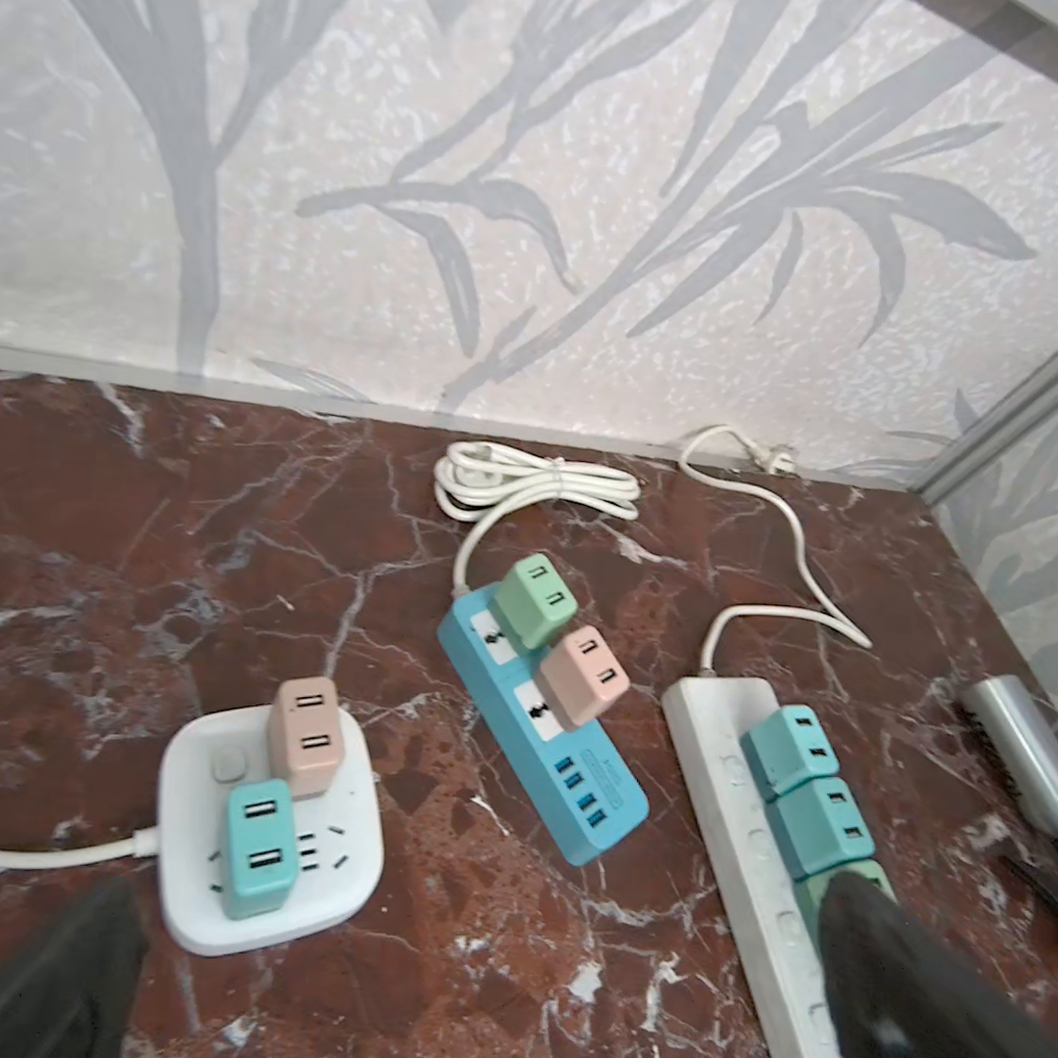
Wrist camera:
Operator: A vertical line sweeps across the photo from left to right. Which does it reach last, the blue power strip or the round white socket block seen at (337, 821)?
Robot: The blue power strip
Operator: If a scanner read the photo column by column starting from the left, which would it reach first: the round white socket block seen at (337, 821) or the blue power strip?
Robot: The round white socket block
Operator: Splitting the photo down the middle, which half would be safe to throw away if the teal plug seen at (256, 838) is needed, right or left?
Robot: Right
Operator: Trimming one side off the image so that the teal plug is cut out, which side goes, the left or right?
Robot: Left
